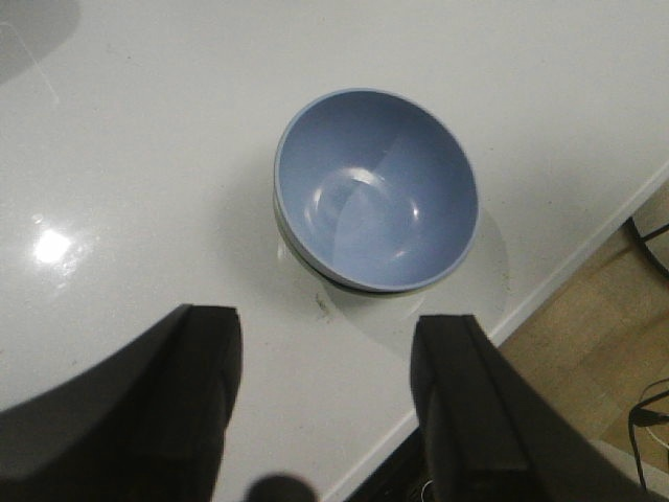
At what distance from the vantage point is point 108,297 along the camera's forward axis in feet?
1.134

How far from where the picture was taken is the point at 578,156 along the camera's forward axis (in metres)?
0.412

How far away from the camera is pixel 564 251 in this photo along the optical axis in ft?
1.254

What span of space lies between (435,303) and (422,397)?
0.872ft

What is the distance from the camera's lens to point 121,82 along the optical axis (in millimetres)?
406

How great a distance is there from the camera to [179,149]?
38.9 centimetres

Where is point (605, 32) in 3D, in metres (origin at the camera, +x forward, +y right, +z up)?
(0.459, 0.240, 0.173)

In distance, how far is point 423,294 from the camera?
0.363 m

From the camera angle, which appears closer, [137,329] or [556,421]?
[556,421]

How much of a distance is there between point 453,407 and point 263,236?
0.968 ft

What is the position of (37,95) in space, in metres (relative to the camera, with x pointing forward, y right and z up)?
(0.396, -0.229, 0.101)

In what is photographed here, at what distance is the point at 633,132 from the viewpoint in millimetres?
424

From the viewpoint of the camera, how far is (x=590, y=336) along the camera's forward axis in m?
1.160

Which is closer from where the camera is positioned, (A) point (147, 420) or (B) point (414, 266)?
(A) point (147, 420)

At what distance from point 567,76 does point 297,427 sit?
0.356m

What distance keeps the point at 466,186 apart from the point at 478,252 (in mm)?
68

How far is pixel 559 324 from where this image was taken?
1164mm

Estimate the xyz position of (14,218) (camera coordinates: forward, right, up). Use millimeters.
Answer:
(360, -224, 7)

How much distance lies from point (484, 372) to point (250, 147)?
1.076ft

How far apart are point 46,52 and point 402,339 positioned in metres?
0.354

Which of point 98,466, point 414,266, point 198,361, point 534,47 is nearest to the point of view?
point 98,466

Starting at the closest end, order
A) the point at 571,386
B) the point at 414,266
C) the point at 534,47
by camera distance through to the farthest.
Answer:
the point at 414,266, the point at 534,47, the point at 571,386

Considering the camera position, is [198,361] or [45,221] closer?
[198,361]
